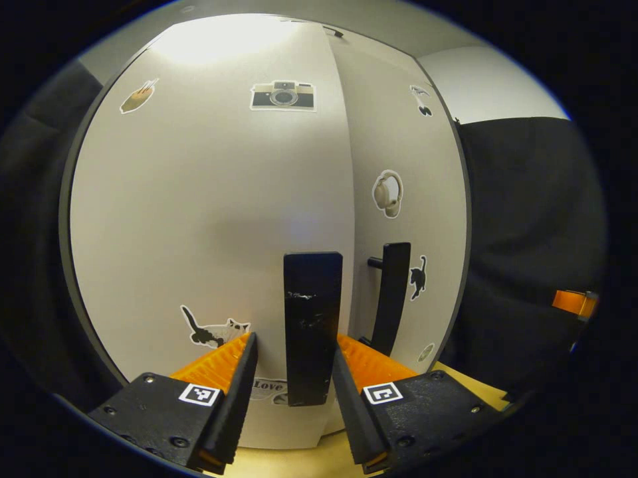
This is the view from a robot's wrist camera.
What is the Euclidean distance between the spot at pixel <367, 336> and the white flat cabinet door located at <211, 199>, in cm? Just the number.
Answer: 20.3
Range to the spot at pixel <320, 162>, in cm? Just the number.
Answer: 13.3
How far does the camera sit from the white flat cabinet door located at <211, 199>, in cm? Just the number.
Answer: 12.0
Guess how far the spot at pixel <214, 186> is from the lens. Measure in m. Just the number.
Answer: 0.120
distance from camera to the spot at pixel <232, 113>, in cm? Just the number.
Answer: 11.6
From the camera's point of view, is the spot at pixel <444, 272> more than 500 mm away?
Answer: Nope
